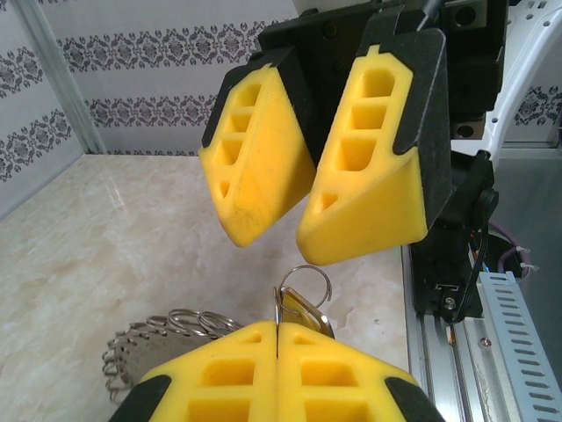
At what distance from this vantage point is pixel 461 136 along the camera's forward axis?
0.144 metres

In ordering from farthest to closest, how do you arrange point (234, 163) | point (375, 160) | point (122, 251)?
point (122, 251) → point (234, 163) → point (375, 160)

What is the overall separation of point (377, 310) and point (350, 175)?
1.137 ft

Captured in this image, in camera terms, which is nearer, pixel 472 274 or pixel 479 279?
pixel 472 274

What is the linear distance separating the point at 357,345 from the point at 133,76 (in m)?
0.702

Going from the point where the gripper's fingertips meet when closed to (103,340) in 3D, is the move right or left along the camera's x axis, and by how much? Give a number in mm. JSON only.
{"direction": "left", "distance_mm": 206}

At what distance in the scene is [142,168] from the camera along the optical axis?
736mm

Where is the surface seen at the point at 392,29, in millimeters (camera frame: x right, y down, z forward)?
(36, -56, 104)

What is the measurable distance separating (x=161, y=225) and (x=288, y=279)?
0.809 feet

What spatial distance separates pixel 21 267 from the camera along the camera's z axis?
1.726 feet

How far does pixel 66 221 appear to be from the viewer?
0.610 m

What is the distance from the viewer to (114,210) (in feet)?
2.038

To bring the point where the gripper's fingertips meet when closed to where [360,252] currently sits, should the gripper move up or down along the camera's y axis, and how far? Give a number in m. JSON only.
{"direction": "up", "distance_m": 0.023}

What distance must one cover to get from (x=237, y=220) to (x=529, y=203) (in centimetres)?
55.6

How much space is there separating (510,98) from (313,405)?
40.5cm

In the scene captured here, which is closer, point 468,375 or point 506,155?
point 468,375

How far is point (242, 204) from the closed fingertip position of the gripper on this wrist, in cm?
4.5

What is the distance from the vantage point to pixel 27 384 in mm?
374

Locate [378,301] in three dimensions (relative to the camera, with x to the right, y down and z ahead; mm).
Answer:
(122, 103, 409)

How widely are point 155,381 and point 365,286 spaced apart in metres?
0.394

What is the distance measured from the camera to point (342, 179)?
0.299 ft

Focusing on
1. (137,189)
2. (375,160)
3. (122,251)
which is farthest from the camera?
(137,189)

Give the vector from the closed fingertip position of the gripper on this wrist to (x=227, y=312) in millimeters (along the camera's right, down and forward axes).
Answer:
(-58, 86, 327)

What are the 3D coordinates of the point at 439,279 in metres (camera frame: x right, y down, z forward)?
(0.193, 0.077, 0.404)

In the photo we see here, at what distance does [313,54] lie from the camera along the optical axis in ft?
0.444

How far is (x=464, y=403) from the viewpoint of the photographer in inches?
12.32
